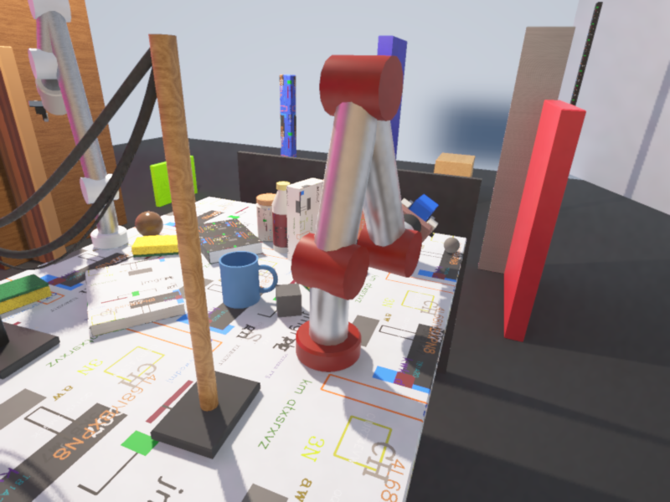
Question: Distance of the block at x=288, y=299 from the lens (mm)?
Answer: 706

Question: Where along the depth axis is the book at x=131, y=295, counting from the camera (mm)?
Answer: 726

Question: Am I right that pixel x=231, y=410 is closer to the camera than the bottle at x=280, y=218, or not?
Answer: Yes

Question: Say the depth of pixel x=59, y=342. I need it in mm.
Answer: 629

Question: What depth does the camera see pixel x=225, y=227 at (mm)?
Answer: 1033

